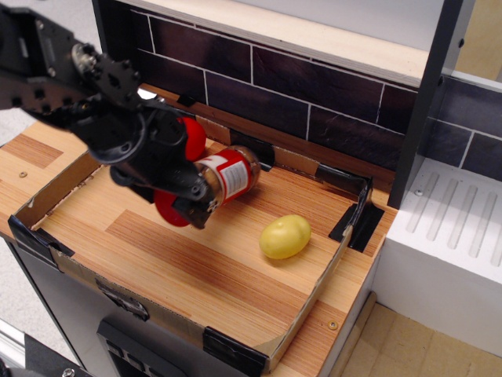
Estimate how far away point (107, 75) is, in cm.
25.2
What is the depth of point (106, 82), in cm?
25.0
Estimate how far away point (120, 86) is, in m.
0.266
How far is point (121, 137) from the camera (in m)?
0.282
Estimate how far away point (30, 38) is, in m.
0.208
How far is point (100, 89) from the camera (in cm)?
24.2
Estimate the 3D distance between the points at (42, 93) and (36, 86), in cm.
1.4
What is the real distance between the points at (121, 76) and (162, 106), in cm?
3.9
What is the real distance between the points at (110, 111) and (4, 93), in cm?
6.6
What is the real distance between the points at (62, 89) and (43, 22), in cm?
3.1
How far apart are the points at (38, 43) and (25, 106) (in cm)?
4.8
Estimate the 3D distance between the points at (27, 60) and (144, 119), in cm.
9.5
